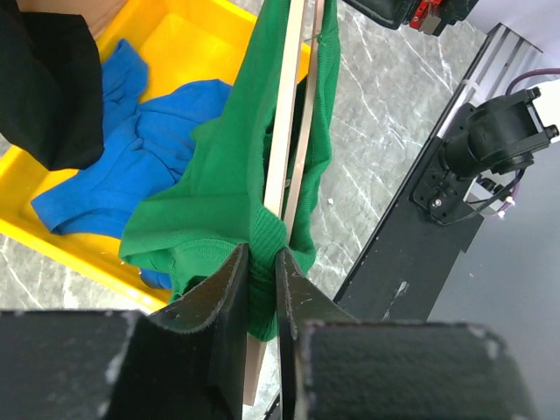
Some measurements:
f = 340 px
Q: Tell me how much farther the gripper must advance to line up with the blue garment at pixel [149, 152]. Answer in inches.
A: 8.6 in
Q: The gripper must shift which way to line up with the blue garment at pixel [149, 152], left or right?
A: left
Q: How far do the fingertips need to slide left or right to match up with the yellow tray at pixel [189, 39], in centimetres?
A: left by 12.7 cm
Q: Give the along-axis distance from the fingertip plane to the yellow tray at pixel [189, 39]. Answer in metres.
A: 0.414 m
